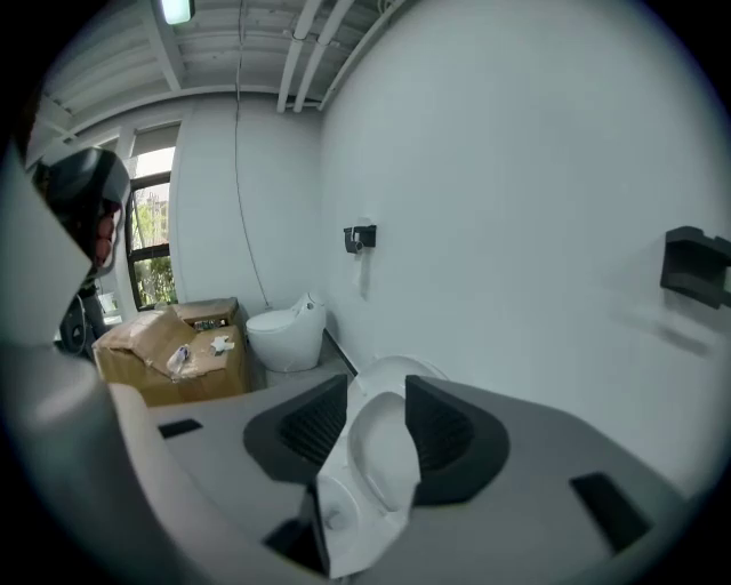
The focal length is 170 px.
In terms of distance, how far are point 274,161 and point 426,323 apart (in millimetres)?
1978

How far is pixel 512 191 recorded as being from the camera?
1.013ft

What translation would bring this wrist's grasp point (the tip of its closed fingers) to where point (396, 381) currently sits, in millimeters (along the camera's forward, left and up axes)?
(206, -60, -128)

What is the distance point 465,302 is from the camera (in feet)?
1.540

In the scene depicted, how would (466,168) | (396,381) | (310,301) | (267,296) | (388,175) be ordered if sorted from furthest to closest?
(267,296)
(310,301)
(388,175)
(466,168)
(396,381)

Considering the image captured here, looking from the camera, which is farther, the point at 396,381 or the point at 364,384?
the point at 364,384

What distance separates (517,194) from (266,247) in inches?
73.47

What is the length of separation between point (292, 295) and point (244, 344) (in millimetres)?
695

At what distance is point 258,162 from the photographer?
1294 mm

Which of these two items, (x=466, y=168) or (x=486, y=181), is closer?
(x=486, y=181)

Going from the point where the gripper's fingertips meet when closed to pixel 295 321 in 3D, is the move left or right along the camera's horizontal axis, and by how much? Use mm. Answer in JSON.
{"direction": "left", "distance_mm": 546}

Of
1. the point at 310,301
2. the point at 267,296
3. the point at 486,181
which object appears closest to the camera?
the point at 486,181

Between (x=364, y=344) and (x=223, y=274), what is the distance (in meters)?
1.529

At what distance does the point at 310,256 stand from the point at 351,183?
0.983 m

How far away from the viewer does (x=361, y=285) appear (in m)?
1.025

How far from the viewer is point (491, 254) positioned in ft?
1.262

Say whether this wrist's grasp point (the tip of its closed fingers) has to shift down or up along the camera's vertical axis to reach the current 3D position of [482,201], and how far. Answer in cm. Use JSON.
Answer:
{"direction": "up", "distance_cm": 28.7}

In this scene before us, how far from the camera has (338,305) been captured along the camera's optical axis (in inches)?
55.83

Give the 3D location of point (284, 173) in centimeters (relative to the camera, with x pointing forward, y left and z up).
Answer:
(143.7, 85.9, 117.5)

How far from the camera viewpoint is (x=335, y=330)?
5.222 feet

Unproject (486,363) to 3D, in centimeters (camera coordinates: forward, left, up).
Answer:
(41.7, -33.4, -21.5)

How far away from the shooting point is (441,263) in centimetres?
53.3

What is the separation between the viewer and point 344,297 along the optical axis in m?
1.287

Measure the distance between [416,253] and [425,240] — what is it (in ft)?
0.206

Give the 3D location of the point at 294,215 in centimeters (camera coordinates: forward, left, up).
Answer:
(158.7, 77.3, 75.4)

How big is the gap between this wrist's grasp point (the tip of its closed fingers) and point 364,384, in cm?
32.2

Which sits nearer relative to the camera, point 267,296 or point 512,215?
point 512,215
